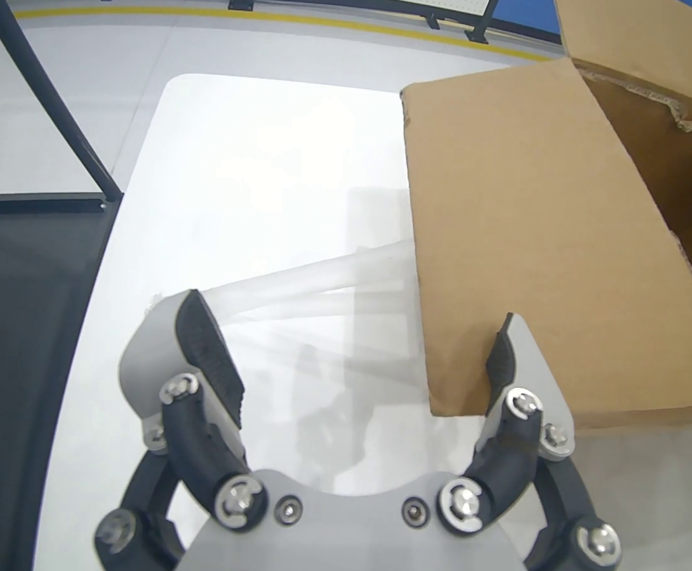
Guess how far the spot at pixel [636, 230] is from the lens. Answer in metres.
0.134
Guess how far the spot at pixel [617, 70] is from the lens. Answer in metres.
0.205
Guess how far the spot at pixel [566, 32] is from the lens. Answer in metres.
0.210
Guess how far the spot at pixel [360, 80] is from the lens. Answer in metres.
1.570
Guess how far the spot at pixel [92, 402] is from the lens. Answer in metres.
0.202
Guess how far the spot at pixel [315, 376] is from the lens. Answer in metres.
0.236
